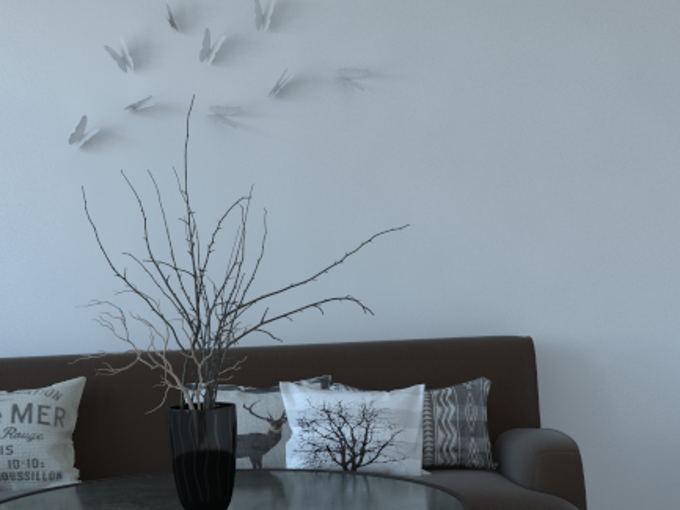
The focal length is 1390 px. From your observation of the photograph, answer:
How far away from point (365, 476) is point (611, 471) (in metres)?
1.29

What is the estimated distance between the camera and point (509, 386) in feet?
15.1

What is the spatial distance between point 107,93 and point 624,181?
179cm

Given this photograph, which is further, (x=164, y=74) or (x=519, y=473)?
(x=164, y=74)

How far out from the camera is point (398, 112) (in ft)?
15.9

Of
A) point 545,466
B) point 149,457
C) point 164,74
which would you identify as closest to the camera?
point 545,466

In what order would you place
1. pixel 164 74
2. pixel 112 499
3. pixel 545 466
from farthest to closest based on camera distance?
1. pixel 164 74
2. pixel 545 466
3. pixel 112 499

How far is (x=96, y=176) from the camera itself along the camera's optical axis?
4.76m

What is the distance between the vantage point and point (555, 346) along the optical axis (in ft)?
16.1

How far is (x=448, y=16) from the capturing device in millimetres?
4866

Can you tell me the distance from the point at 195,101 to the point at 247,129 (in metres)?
0.20

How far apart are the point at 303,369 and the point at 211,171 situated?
0.77 metres

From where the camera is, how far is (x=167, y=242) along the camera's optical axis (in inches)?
188

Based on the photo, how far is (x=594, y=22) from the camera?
193 inches

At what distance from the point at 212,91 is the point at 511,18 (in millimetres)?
1040

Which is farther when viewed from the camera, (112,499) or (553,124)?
(553,124)

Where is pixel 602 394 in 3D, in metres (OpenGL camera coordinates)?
(0.91, -0.49, -4.92)

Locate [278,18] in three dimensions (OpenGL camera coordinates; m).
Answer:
(-0.21, 0.80, -4.82)

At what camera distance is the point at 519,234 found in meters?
4.89

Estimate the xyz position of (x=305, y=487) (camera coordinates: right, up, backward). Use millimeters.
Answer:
(-94, -642, -3820)

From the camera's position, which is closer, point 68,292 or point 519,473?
point 519,473

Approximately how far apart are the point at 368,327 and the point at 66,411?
111cm

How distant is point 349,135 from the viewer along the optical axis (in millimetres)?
4838
